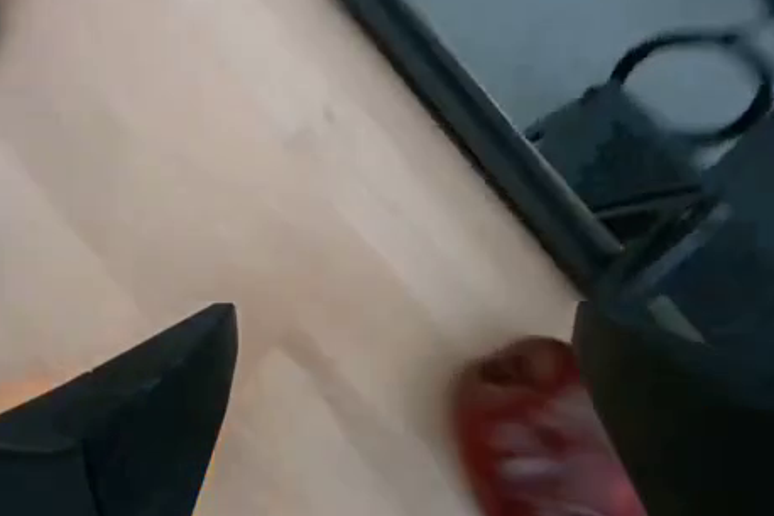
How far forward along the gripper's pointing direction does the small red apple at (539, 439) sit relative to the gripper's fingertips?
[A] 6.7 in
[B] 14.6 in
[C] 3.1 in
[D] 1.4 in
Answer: C
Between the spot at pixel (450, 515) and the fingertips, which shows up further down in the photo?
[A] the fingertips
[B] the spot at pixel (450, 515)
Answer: B
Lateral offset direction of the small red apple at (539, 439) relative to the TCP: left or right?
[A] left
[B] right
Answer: B
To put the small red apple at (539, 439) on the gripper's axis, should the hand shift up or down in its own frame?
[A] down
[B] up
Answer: A
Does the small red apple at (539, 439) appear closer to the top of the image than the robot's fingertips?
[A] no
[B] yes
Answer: A
